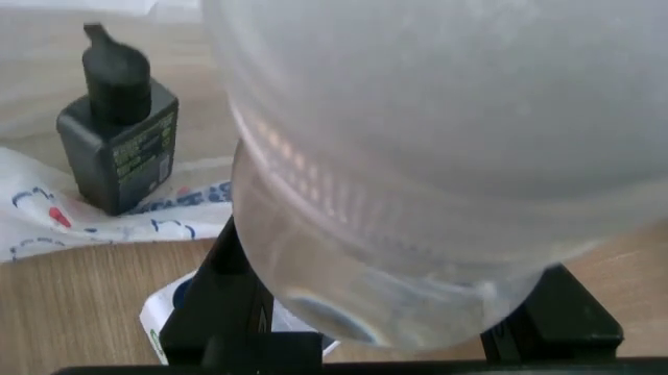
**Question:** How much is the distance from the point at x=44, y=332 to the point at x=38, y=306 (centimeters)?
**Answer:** 1.8 centimeters

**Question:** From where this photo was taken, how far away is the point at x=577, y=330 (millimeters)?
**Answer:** 66 millimeters

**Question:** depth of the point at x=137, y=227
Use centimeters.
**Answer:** 21.8 centimeters

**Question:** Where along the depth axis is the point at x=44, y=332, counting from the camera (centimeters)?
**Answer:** 21.8 centimeters

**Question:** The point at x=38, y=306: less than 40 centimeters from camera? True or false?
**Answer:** True

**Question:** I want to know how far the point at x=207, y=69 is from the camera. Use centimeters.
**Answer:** 28.4 centimeters

